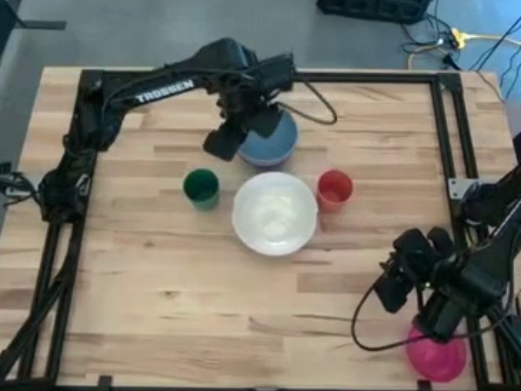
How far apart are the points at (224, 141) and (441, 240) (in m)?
0.446
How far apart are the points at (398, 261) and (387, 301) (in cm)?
7.4
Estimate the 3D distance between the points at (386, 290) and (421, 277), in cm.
6.6
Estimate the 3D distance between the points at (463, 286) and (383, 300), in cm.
16.2
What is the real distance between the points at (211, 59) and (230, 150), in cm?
19.6
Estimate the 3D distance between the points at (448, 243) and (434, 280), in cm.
12.0
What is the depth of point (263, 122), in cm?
83.3
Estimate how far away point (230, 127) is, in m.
0.862
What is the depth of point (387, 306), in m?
0.801
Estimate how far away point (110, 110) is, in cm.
70.0
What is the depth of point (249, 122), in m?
0.834
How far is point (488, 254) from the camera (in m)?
0.667
